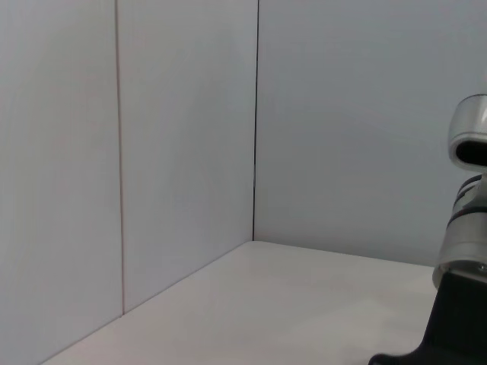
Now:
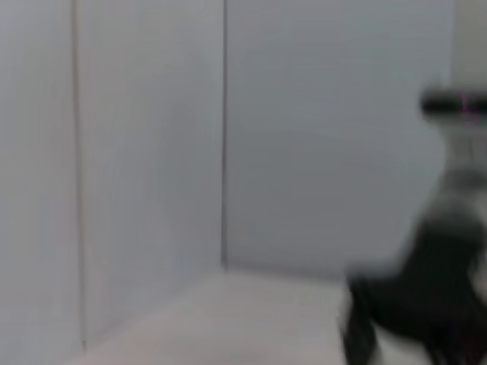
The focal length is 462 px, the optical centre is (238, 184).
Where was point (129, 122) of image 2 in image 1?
[168, 127]
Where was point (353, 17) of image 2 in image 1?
[387, 18]
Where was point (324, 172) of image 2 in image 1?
[356, 174]
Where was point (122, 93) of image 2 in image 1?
[161, 99]
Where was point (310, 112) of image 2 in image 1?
[343, 114]
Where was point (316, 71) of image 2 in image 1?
[349, 72]
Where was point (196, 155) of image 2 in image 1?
[229, 157]
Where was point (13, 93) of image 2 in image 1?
[63, 103]
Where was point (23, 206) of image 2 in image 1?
[72, 211]
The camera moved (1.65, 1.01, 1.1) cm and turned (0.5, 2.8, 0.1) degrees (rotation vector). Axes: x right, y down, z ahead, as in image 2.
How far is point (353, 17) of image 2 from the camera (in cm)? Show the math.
Same point in image 1: (387, 18)
Lens distortion: small
With the camera's turn undone = (387, 18) rotated by (-0.5, -2.8, -0.1) degrees = (362, 25)
Disparity in x = 362 - 353 = 9 px, too small to triangulate
Depth ≈ 76.8 cm
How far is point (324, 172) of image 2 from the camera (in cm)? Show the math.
Same point in image 1: (356, 174)
Lens distortion: small
With the camera's turn undone = (356, 174) rotated by (-0.5, -2.8, -0.1) degrees = (332, 178)
Disparity in x = 332 - 324 = 8 px, too small to triangulate
Depth ≈ 82.3 cm
